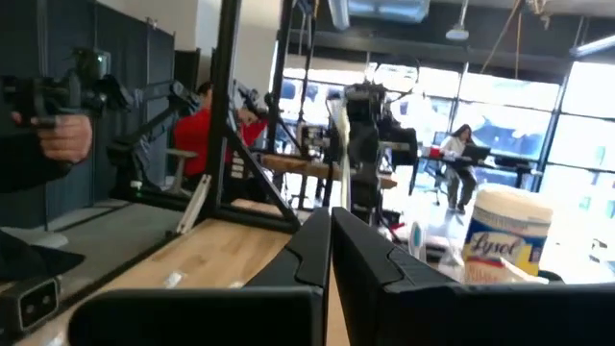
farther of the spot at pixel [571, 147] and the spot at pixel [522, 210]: the spot at pixel [571, 147]
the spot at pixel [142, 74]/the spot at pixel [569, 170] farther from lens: the spot at pixel [569, 170]
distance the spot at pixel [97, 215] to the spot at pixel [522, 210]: 3.15 m
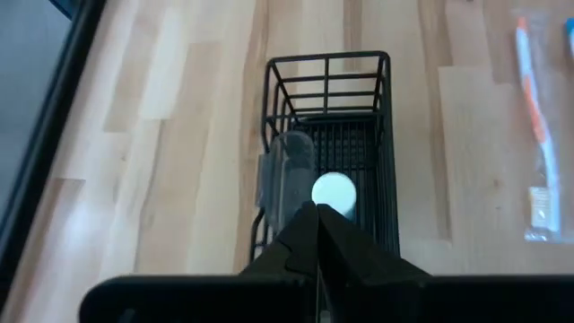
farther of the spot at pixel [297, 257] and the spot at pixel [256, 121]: the spot at pixel [256, 121]
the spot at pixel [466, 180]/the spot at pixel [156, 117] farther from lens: the spot at pixel [156, 117]
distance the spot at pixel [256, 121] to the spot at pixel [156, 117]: 0.15 m
